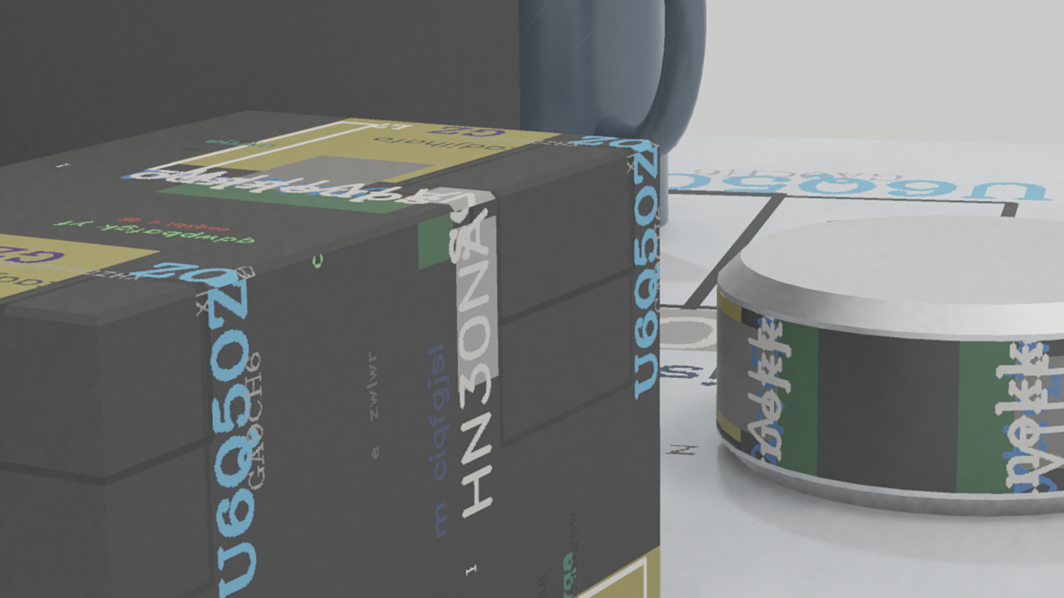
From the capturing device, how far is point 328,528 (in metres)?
0.294

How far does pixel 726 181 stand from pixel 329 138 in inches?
15.23

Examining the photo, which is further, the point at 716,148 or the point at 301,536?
the point at 716,148

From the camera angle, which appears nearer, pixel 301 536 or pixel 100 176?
pixel 301 536

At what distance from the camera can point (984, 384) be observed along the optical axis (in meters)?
0.422

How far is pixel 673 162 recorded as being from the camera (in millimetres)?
772

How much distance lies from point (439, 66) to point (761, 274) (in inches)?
5.68

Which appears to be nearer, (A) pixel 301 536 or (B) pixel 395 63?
(A) pixel 301 536

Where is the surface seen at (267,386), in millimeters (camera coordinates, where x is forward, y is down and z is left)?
(281, 9, 28)

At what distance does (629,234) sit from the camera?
1.154ft

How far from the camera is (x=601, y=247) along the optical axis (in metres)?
0.345

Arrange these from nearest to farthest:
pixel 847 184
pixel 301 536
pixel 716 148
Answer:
pixel 301 536 → pixel 847 184 → pixel 716 148

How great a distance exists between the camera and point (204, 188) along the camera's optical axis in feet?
1.063

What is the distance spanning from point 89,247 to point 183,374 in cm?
2.8

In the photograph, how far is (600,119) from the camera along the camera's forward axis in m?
0.653

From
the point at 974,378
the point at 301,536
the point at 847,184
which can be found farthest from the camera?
the point at 847,184

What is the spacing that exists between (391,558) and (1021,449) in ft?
0.493

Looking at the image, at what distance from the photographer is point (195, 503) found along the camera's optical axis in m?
0.272

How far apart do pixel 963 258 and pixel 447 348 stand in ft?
0.552

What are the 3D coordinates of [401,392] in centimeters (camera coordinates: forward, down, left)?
(30.5, 1.1, 1.5)

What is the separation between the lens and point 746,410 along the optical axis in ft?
1.471

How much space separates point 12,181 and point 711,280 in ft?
0.985

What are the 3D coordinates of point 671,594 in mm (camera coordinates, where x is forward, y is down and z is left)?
(395, 44, -21)
